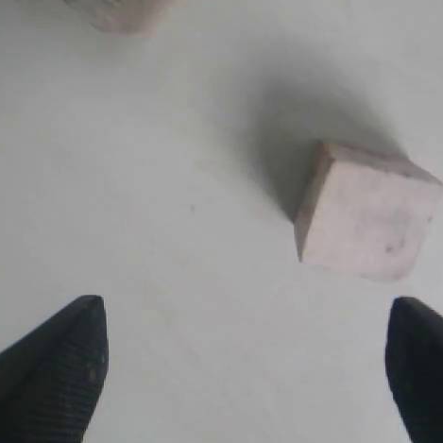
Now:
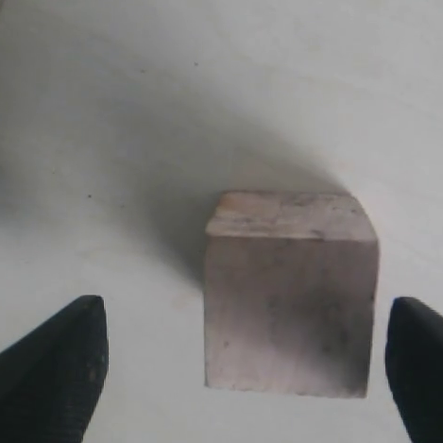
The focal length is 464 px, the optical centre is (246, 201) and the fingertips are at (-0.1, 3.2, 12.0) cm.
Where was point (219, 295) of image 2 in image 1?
[328, 201]
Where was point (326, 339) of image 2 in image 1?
[391, 242]
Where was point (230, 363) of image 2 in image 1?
[322, 247]
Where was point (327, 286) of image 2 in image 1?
[403, 208]
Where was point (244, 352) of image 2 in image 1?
[334, 241]
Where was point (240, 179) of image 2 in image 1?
[335, 134]
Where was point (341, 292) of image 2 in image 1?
[412, 214]
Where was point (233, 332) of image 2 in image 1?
[331, 227]
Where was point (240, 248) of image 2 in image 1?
[354, 172]
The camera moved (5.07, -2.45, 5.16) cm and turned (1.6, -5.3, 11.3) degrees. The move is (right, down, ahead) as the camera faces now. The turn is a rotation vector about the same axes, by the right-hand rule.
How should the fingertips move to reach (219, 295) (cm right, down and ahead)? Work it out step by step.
Match in image 1: (328, 201)
Lens distortion: small
Corrected for the turn = (328, 201) rotated by (-1.6, 5.3, -11.3) degrees = (372, 193)
Shift in x = 372 − 219 = 153 px
Pixels from centre = 372 − 246 = 126 px
Depth = (focal length × move right − pixels from centre × move ahead) ÷ shift = (464 × 5.07 − 126 × 5.16) ÷ 153 = (2352.48 − 650.16) ÷ 153 = 1702.32 ÷ 153 = 11.1 cm
Right of the camera = (x − centre x) × depth ÷ focal length = (219 − 246) × 11.1 ÷ 464 = -0.6 cm
Down from the camera = (y − centre y) × depth ÷ focal length = (295 − 201) × 11.1 ÷ 464 = 2.2 cm
From the fingertips = (right, down, depth) − fingertips = (-0.6, 2.2, 11.1) − (-0.1, 3.2, 12.0) = (-0.5, -1.0, -0.9) cm
Would the fingertips close on that exact spot? maybe
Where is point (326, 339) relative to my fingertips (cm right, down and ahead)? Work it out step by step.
Match in image 1: (391, 242)
Lens distortion: small
Corrected for the turn = (391, 242) rotated by (-1.6, 5.3, -11.3) degrees = (447, 222)
Shift in x = 447 − 326 = 121 px
Pixels from centre = 447 − 246 = 201 px
Depth = (focal length × move right − pixels from centre × move ahead) ÷ shift = (464 × 5.07 − 201 × 5.16) ÷ 121 = (2352.48 − 1037.16) ÷ 121 = 1315.32 ÷ 121 = 10.9 cm
Right of the camera = (x − centre x) × depth ÷ focal length = (326 − 246) × 10.9 ÷ 464 = 1.9 cm
Down from the camera = (y − centre y) × depth ÷ focal length = (339 − 201) × 10.9 ÷ 464 = 3.2 cm
From the fingertips = (right, down, depth) − fingertips = (1.9, 3.2, 10.9) − (-0.1, 3.2, 12.0) = (2.0, 0.0, -1.1) cm
Would the fingertips close on that exact spot? yes
